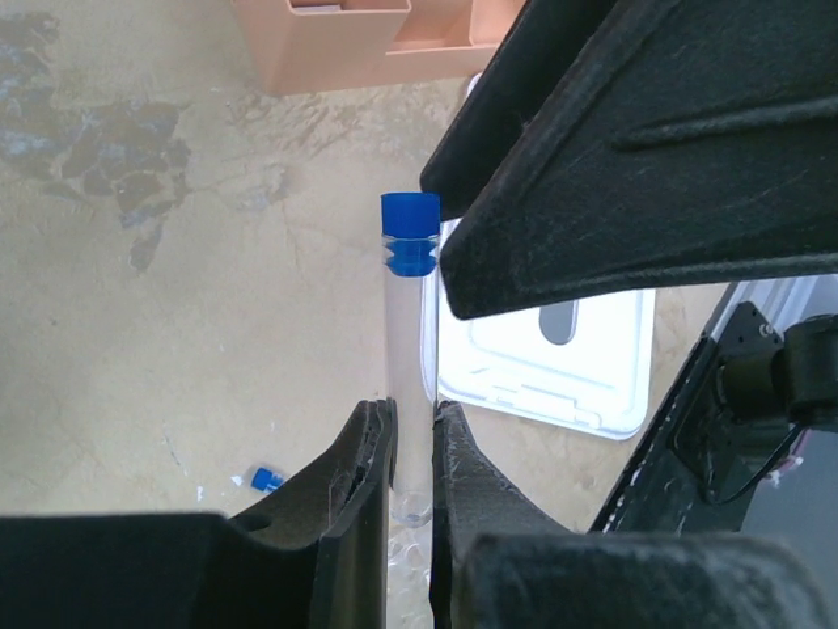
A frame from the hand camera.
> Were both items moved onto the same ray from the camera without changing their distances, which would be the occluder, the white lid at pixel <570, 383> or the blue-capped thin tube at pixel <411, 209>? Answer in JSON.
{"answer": "the blue-capped thin tube"}
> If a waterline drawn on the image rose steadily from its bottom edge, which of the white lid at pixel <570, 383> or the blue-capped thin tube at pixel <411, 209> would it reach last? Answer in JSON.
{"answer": "the blue-capped thin tube"}
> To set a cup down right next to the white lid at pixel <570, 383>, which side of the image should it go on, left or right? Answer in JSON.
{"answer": "right"}
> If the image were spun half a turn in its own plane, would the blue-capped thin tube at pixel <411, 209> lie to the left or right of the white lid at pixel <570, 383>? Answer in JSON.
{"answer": "right"}
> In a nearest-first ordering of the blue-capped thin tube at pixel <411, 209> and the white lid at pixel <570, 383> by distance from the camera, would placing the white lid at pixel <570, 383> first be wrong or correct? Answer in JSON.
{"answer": "wrong"}
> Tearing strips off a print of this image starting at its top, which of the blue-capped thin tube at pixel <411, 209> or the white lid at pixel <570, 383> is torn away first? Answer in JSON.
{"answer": "the blue-capped thin tube"}
